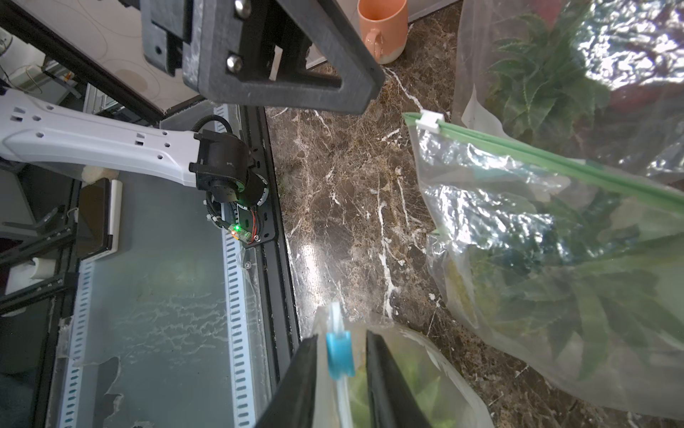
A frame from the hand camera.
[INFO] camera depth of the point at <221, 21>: 99 millimeters
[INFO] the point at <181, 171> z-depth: 339 millimeters
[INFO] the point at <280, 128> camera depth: 523 millimeters
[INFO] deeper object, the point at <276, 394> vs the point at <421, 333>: The point at <421, 333>
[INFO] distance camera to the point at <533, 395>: 302 millimeters
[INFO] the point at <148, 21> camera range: 105 millimeters
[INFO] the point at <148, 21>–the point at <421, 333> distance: 401 millimeters
